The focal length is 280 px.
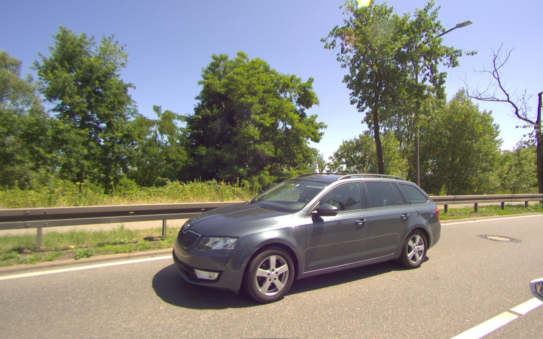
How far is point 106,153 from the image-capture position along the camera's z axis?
17137 millimetres

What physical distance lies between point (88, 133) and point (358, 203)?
17.7 metres

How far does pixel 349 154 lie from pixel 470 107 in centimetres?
1425

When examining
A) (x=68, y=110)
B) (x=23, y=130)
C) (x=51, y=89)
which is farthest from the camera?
(x=68, y=110)

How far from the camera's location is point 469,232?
7.22 meters

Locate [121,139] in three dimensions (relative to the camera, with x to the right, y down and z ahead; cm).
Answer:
(-939, -192, 1716)

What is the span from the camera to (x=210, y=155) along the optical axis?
18778 mm

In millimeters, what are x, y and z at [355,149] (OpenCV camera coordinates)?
(8113, -2117, 27558)

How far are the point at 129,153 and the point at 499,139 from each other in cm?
2556

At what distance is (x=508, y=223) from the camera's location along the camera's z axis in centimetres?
861

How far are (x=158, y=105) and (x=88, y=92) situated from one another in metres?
5.04

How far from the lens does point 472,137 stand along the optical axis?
67.0 ft

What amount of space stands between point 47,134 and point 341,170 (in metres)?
23.7

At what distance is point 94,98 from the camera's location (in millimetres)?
16380

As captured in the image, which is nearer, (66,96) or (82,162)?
(82,162)

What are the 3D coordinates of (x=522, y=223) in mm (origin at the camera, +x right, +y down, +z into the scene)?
(7733, 1555, 8640)

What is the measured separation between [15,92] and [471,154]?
3553 cm

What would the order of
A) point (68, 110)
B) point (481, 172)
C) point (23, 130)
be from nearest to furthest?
point (23, 130) → point (68, 110) → point (481, 172)

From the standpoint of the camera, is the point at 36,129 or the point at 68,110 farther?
the point at 68,110

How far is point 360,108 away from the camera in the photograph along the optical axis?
10.0m

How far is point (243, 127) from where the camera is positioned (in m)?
18.5

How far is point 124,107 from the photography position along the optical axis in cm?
2077

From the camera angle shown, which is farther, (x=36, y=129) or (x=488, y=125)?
(x=488, y=125)
